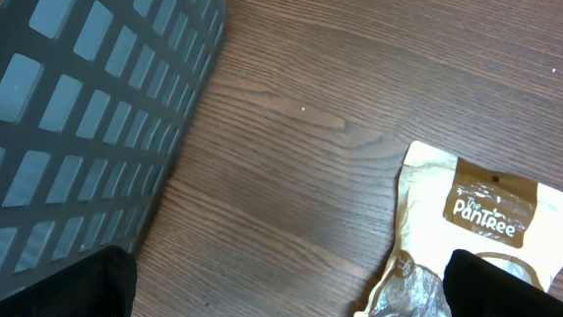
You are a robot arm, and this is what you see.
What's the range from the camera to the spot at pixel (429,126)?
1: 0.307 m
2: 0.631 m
1
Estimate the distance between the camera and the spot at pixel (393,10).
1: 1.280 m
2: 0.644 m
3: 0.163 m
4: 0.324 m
4
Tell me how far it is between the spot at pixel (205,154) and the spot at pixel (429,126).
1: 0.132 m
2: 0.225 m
2
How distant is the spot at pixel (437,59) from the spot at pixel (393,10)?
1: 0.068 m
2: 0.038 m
1
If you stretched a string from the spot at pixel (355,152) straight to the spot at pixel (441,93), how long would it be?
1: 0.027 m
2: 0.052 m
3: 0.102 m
3
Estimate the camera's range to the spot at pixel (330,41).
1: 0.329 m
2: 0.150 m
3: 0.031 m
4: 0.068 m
1
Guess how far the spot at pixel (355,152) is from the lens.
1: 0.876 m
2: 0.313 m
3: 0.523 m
2
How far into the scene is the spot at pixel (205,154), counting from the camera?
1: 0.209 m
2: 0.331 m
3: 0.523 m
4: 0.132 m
2
